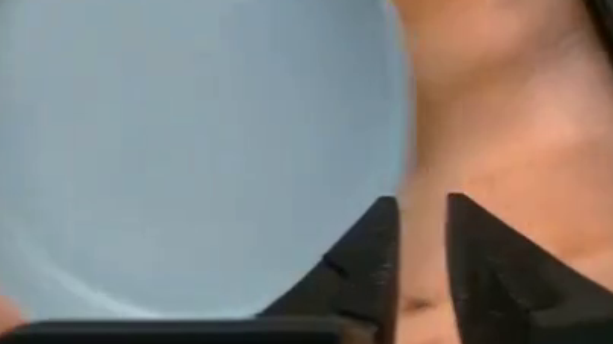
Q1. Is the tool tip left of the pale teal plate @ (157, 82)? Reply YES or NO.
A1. NO

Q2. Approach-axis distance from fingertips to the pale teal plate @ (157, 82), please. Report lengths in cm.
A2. About 9.3 centimeters.

